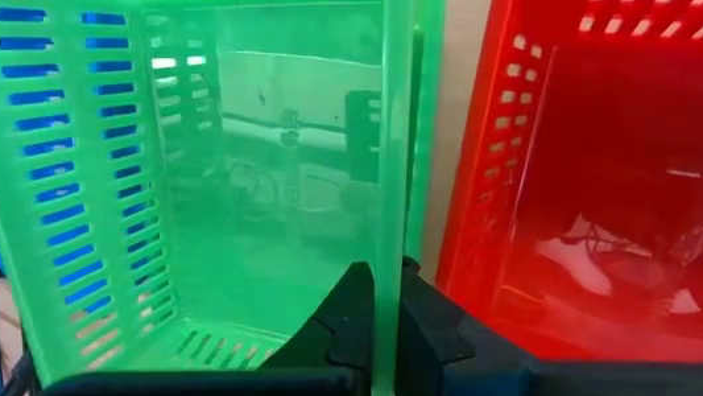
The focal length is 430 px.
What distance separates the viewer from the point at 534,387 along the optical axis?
0.130 ft

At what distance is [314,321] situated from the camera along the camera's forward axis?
0.072 meters

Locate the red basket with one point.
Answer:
[619, 166]

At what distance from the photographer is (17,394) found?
21.46 inches

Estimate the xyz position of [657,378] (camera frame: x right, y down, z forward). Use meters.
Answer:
(0.026, 0.015, 0.036)

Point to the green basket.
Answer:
[238, 166]

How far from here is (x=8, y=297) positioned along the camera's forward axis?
0.624 meters

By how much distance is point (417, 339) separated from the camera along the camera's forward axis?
0.072 meters

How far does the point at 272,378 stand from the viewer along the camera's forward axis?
0.114ft

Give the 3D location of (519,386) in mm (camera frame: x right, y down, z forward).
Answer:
(17, 19, 42)

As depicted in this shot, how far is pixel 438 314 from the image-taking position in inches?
3.00

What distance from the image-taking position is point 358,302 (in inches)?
3.17
